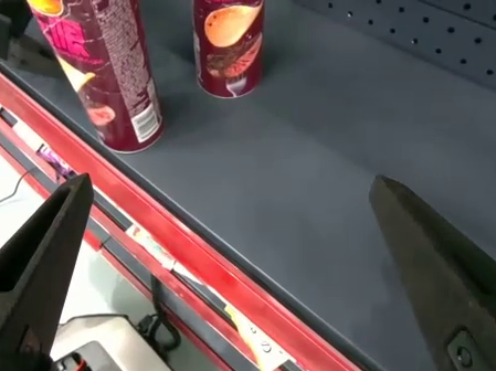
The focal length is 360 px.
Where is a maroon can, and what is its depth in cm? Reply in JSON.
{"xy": [227, 18], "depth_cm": 27.1}
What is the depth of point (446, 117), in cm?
33.3
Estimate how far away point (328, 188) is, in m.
0.30
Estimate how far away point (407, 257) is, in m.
0.10
